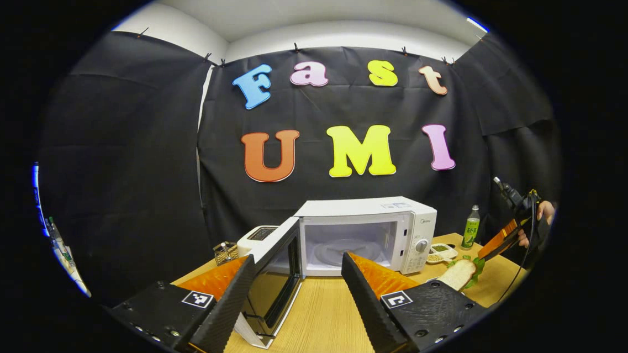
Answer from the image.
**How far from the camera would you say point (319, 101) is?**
approx. 86.3 cm

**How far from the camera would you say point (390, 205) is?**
approx. 50.5 cm

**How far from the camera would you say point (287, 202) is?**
approx. 83.5 cm

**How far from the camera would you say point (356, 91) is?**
approx. 84.9 cm

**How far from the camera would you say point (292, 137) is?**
approx. 86.2 cm

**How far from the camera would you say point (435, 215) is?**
approx. 37.9 cm

